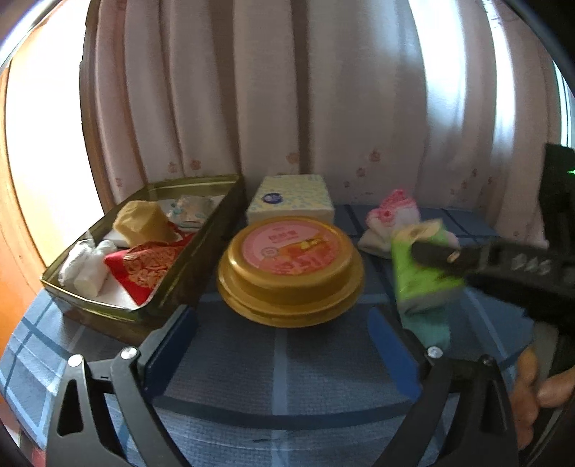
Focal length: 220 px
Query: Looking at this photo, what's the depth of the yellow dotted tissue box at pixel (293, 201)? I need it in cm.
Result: 23.3 centimeters
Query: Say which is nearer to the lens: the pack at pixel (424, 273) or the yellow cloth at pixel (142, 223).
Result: The pack
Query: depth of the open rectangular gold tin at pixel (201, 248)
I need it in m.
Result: 0.197 meters
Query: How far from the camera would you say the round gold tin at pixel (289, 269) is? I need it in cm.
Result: 14.3 centimeters
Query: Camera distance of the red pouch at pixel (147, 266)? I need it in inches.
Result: 6.6 inches
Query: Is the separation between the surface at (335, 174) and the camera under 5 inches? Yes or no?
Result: No
